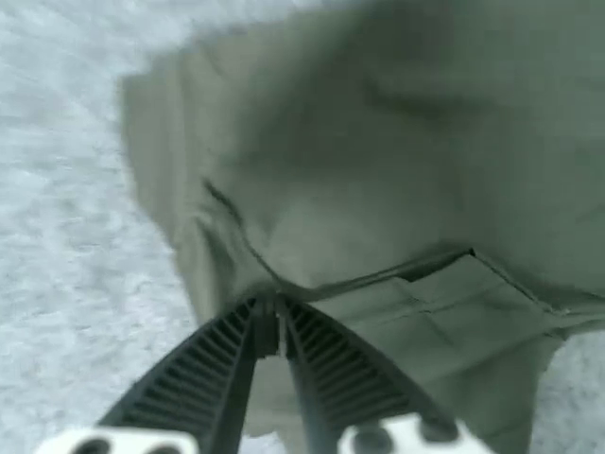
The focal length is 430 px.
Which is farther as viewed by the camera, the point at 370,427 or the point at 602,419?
the point at 602,419

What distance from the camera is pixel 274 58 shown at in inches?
5.28

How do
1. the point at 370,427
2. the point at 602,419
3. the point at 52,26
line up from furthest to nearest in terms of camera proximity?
1. the point at 602,419
2. the point at 52,26
3. the point at 370,427

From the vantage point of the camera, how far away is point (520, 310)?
0.503ft

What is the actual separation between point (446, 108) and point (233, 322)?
0.10m

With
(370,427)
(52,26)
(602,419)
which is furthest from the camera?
(602,419)

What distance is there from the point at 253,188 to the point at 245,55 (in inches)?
1.66

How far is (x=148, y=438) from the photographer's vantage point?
0.07 meters

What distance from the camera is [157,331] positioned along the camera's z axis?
0.536 ft

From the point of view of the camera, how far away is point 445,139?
144 mm

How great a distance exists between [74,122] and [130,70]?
2.5 cm

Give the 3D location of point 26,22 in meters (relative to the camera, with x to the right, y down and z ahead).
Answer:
(-0.081, -0.060, 0.130)

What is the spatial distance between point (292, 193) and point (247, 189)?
0.01 metres

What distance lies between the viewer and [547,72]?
5.59 inches

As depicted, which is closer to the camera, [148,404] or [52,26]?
[148,404]

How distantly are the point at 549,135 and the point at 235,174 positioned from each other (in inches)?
4.06

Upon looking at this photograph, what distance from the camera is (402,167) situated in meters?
0.15

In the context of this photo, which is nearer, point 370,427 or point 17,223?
point 370,427

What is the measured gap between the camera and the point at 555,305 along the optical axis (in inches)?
5.99

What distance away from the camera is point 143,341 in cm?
16.5

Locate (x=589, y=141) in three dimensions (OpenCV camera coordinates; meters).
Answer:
(0.098, -0.027, 0.144)

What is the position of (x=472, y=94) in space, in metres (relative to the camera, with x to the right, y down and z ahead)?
(0.057, -0.041, 0.140)

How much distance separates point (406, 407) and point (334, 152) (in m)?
0.09
